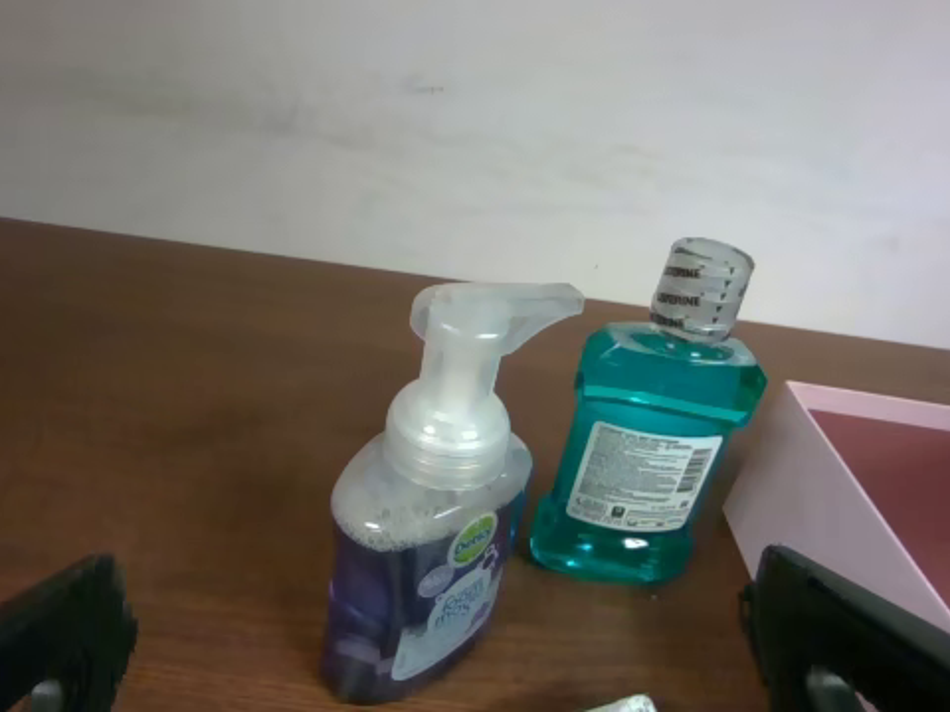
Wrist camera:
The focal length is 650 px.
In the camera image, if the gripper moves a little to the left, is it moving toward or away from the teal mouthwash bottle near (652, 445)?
away from

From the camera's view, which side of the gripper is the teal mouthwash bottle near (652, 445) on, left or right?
right

